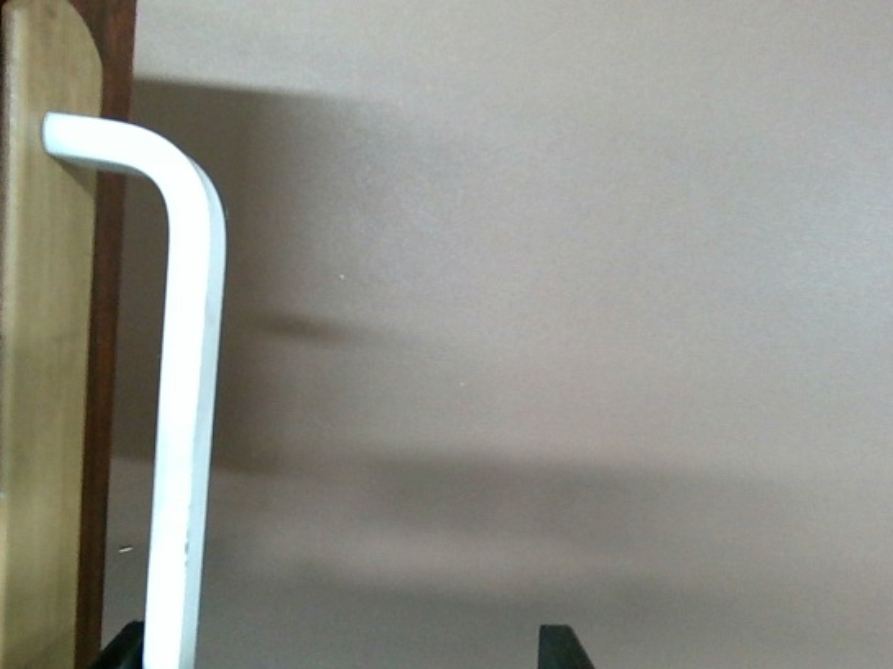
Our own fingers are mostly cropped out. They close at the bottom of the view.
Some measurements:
the white handle seen at <112, 146> depth	120 mm
claw alignment to the white handle seen at <112, 146>	43 mm left, 114 mm up
